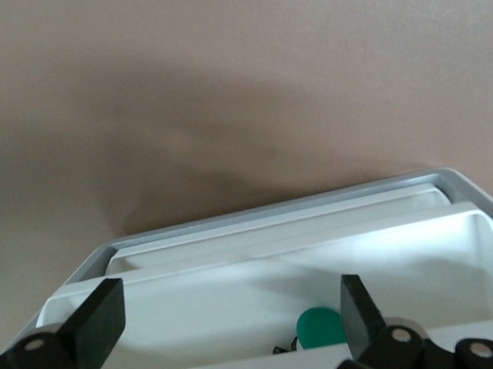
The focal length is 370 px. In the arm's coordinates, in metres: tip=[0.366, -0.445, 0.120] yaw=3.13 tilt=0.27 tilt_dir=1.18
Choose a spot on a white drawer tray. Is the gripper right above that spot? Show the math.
White drawer tray: pixel (264, 246)
Where the gripper would land: (260, 173)
Error right in the image ≈ 0.011 m
Error up in the image ≈ -0.007 m
Image right, in the arm's axes = (cos(yaw), sin(yaw)) = (cos(3.13), sin(3.13)) = (-1.000, 0.012)
Image up, in the arm's axes = (-sin(yaw), cos(yaw)) = (-0.012, -1.000)
Move = error right · image right + error up · image up = 0.011 · (-1.000, 0.012) + (-0.007) · (-0.012, -1.000) = (-0.011, 0.007) m
Goal = tip + move = (0.366, -0.445) + (-0.011, 0.007) = (0.355, -0.438) m
Length of the move = √((-0.011)² + 0.007²) = 0.013 m
Lined up (within 0.02 m)? 0.013 < 0.02, so yes
